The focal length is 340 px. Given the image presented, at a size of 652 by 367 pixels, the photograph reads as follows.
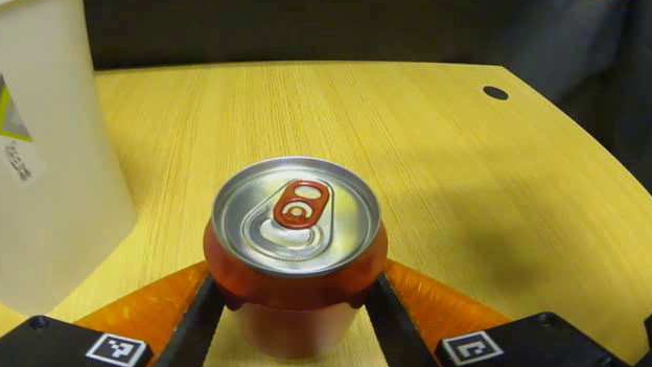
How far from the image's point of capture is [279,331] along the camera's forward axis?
0.408 feet

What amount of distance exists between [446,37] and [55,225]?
659 mm

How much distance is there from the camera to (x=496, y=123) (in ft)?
1.580

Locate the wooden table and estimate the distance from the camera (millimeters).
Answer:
[428, 141], 433 millimeters

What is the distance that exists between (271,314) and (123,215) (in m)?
0.221

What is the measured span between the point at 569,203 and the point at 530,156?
106 mm

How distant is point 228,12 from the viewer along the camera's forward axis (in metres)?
0.419

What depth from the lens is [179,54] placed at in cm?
46.3

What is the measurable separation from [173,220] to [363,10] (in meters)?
0.447

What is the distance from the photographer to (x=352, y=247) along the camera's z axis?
0.107m

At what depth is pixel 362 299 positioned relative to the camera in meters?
0.125

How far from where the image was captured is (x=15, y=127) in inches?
4.86

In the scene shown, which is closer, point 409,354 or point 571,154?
point 409,354

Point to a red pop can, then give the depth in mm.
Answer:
(295, 235), 108 mm

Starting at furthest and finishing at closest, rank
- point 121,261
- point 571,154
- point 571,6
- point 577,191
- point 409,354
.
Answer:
point 571,6
point 571,154
point 577,191
point 121,261
point 409,354

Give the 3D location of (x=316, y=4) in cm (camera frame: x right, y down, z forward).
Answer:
(-1.1, -30.7, 44.2)

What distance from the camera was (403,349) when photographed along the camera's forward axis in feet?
0.304

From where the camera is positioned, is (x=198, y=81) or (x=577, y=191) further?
(x=198, y=81)

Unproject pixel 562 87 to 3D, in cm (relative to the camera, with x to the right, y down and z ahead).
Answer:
(60.7, -23.9, 65.9)
